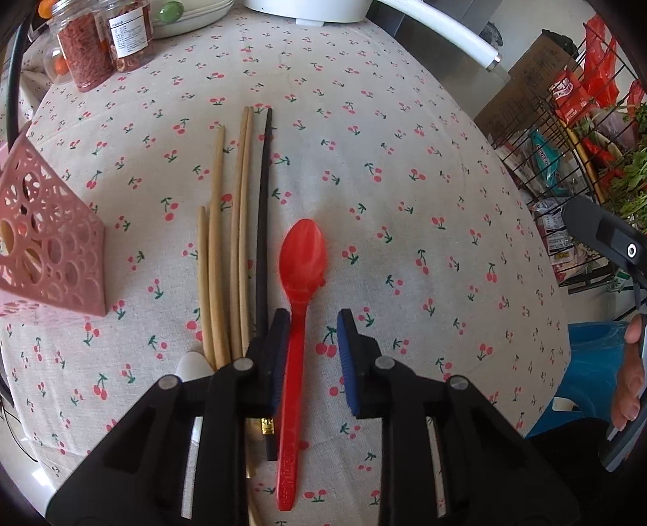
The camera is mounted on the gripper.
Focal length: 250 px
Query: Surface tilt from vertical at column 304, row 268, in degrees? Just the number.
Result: 82
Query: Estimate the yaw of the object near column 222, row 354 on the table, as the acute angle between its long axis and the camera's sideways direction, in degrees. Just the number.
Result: 81
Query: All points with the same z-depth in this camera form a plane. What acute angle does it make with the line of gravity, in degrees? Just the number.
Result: 69
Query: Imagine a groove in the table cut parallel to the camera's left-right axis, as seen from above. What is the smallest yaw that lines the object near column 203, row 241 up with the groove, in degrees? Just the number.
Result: 80
